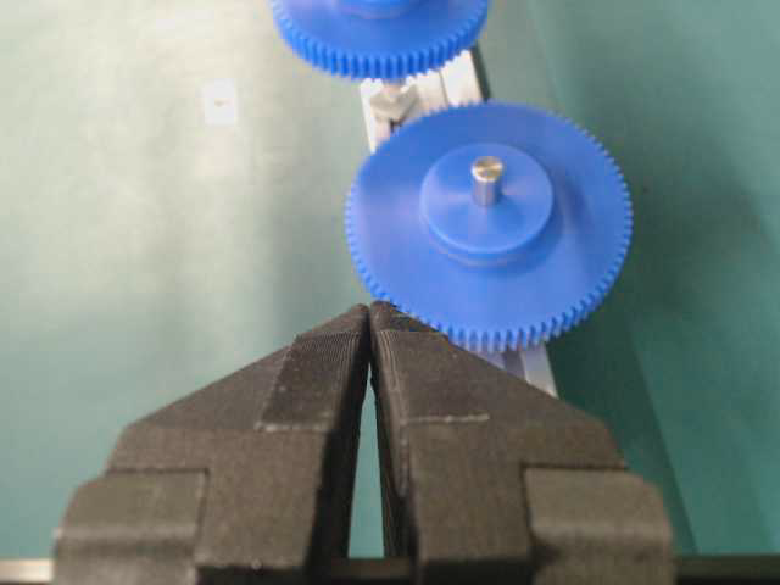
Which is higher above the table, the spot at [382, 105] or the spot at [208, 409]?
The spot at [208, 409].
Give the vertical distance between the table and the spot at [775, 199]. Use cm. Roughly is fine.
About 0 centimeters.
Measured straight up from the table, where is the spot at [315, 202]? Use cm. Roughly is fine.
About 0 centimeters.
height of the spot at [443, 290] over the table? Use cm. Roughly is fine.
About 5 centimeters.
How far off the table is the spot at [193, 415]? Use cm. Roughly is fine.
About 26 centimeters.
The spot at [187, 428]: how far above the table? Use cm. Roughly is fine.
About 27 centimeters.
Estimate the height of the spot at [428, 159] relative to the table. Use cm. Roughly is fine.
About 5 centimeters.
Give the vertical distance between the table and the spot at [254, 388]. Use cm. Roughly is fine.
About 25 centimeters.
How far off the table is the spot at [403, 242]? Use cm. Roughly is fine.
About 5 centimeters.
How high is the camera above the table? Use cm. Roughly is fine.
About 33 centimeters.
